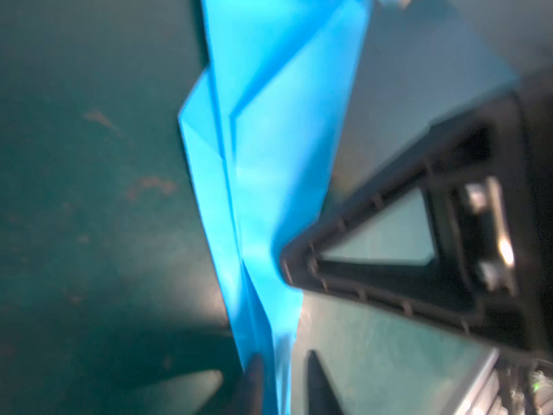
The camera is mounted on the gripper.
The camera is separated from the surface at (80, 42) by 7.4 centimeters.
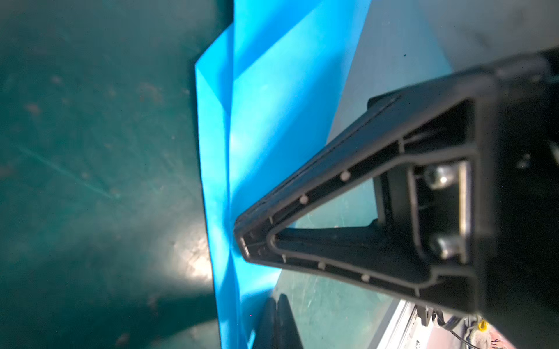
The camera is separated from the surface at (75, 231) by 5.4 centimeters.
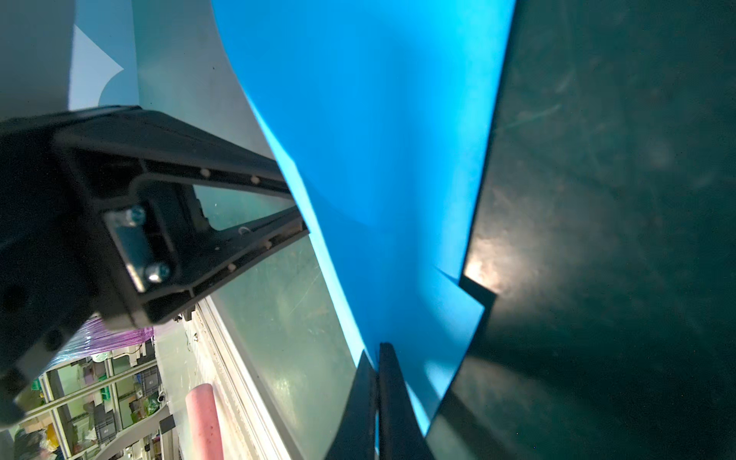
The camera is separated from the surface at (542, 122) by 6.1 centimeters.
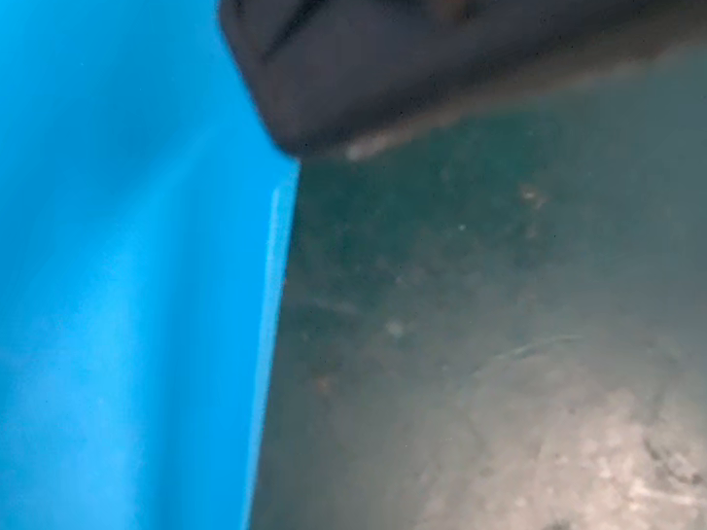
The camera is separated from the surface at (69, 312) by 9.8 centimeters.
